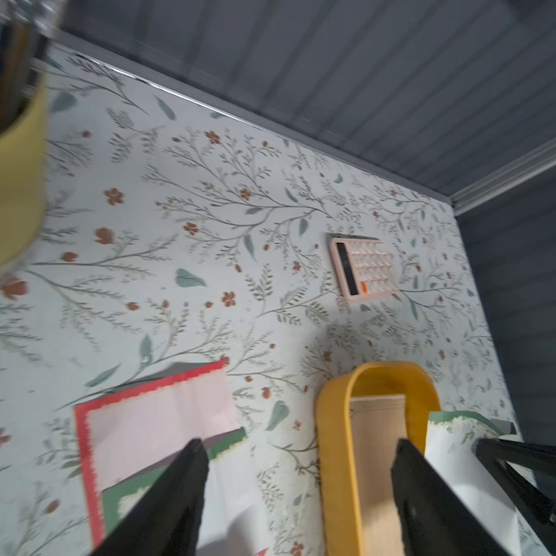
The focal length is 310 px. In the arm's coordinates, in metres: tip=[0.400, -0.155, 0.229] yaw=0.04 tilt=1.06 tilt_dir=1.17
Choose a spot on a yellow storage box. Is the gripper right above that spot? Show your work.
Yellow storage box: pixel (343, 518)
Going straight down, the gripper lands at: (141, 443)
Error right in the image ≈ 0.175 m
Error up in the image ≈ -0.060 m
Image right, in the arm's axes = (cos(yaw), sin(yaw)) = (cos(0.04), sin(0.04)) = (0.999, 0.040)
Image up, in the arm's axes = (-sin(yaw), cos(yaw)) = (-0.040, 0.999)
Move = error right × image right + error up × image up = 0.175 × (0.999, 0.040) + (-0.060) × (-0.040, 0.999) = (0.177, -0.053) m
Goal = tip + move = (0.400, -0.155) + (0.177, -0.053) = (0.577, -0.208) m
Length of the move = √(0.177² + (-0.053)²) = 0.185 m
Lined up (within 0.02 m)? 0.185 ≥ 0.02, so no
